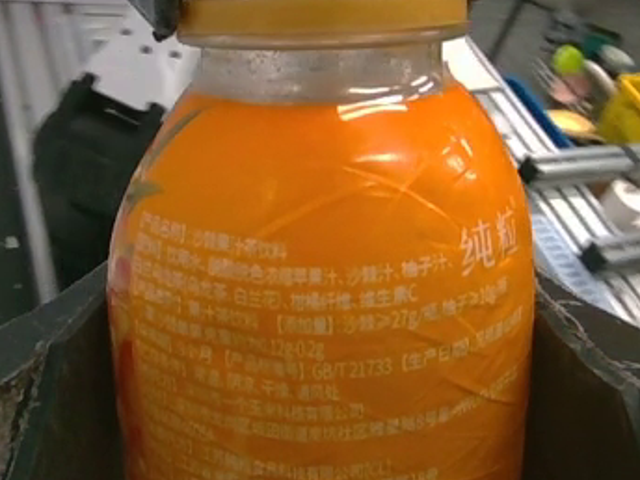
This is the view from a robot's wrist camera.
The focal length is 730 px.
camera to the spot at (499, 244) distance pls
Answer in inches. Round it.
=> 4
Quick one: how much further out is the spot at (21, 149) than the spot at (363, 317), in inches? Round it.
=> 20
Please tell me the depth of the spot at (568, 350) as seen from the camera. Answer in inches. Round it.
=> 4
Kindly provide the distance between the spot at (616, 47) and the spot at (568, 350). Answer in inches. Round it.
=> 114
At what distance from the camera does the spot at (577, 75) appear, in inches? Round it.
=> 99
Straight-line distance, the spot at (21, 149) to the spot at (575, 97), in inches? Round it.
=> 87
